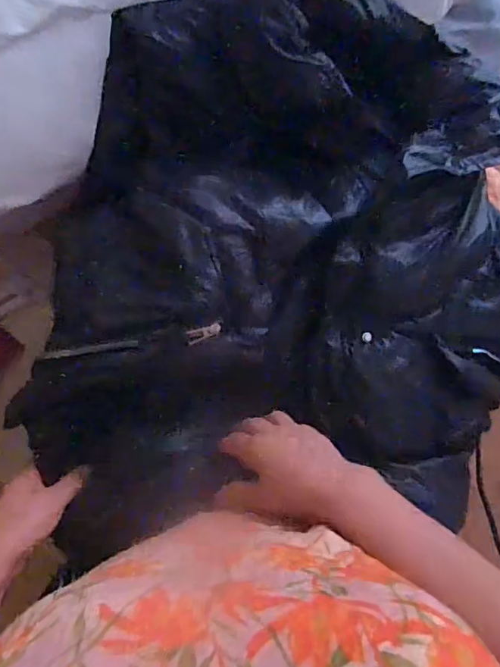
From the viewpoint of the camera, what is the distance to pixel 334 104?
1.681 ft

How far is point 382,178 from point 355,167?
0.03 m

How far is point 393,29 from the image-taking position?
51.3 cm

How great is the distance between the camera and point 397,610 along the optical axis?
0.889 ft

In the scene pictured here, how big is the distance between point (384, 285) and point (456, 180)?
13.2 cm

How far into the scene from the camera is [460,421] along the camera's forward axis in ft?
1.90

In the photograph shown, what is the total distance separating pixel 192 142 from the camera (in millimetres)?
513

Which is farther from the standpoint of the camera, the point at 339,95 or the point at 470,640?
the point at 339,95

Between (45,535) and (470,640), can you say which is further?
(45,535)

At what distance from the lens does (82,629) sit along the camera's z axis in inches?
10.04

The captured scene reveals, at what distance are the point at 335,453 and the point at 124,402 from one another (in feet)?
0.73

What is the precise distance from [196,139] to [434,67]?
263mm

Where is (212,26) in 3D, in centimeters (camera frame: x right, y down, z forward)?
(-3.5, -29.3, 48.9)

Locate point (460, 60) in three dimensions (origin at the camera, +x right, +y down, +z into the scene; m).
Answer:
(0.229, -0.297, 0.548)

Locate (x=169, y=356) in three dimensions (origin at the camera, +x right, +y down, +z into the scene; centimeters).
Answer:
(-8.2, 2.2, 54.6)

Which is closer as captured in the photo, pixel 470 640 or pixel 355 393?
pixel 470 640

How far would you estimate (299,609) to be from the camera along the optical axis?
27.1cm

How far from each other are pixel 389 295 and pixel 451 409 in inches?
5.73

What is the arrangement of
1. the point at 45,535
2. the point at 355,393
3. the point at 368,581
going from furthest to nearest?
1. the point at 355,393
2. the point at 45,535
3. the point at 368,581

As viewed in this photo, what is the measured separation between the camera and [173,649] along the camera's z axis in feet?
0.82

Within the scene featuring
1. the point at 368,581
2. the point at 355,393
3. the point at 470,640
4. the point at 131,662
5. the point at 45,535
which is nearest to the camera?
the point at 131,662

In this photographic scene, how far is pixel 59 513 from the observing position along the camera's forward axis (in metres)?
0.51

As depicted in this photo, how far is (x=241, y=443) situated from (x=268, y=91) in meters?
0.34
